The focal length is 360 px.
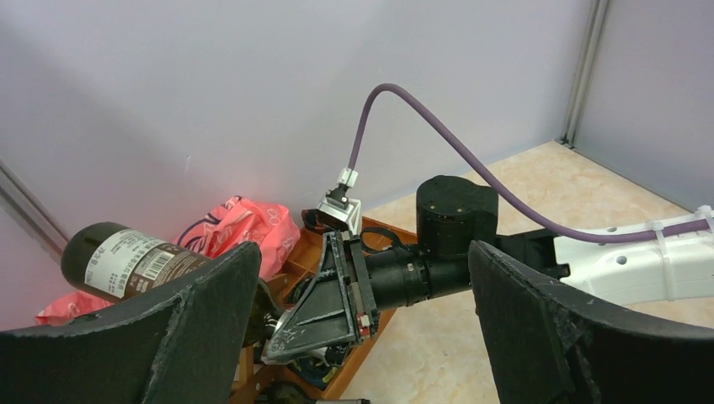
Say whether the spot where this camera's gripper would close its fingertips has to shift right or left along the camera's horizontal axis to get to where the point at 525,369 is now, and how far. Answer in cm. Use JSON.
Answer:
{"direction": "right", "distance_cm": 4.4}

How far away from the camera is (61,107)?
0.549 m

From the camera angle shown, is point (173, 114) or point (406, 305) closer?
point (406, 305)

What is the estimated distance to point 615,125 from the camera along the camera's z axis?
2.941 ft

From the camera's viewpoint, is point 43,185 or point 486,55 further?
point 486,55

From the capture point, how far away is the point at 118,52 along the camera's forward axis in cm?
54.1

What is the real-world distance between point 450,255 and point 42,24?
616 millimetres

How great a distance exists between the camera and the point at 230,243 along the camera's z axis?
0.657 meters

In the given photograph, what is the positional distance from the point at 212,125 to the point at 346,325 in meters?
0.485

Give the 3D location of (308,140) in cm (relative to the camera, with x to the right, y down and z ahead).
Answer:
(-11.0, -12.6, 73.9)

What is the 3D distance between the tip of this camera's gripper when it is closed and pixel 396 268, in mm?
199

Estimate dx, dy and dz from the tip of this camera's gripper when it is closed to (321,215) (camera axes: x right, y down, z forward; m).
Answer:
(-0.046, -0.004, 0.250)

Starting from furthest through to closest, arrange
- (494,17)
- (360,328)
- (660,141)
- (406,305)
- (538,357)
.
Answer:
(660,141) → (494,17) → (406,305) → (360,328) → (538,357)

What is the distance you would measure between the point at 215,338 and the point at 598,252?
0.996 ft

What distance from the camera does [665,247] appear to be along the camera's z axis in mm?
269

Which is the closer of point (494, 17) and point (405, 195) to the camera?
point (494, 17)

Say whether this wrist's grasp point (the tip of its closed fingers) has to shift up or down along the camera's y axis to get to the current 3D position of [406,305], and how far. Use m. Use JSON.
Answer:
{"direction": "down", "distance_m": 0.080}

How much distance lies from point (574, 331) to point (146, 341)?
0.087m

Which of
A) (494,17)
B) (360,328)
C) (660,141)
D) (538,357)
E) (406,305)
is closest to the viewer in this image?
(538,357)

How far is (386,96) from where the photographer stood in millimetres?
754

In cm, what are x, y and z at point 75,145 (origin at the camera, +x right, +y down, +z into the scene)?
(-46.6, -9.2, 58.3)

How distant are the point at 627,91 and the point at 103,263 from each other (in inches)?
41.23

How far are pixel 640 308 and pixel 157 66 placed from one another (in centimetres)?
87.1

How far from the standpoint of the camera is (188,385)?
0.088m

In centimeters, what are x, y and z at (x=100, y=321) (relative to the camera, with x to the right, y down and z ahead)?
(-5.1, 2.3, 6.9)

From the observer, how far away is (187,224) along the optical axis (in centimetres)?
73.4

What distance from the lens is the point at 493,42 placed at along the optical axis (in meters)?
0.784
